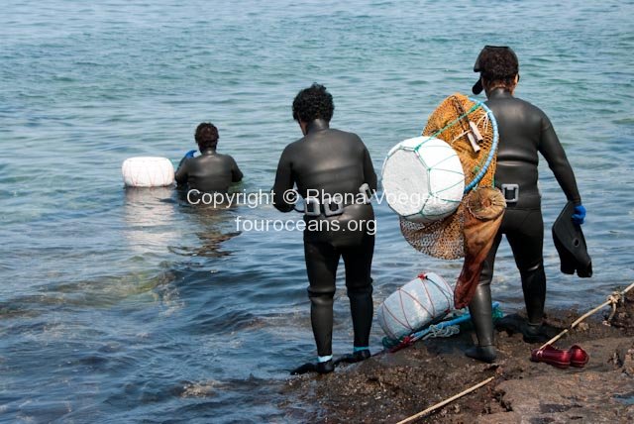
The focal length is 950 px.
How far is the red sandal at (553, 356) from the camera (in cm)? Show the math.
Opposite edges: (532, 352), (570, 363)
True span ~ 25.2 cm
Apparent span = sqrt((570 - 532)**2 + (363 - 352)**2) = 40 px
Distance from the camera = focal length * true span / apparent span = 950 * 25.2 / 40 = 598.5 cm
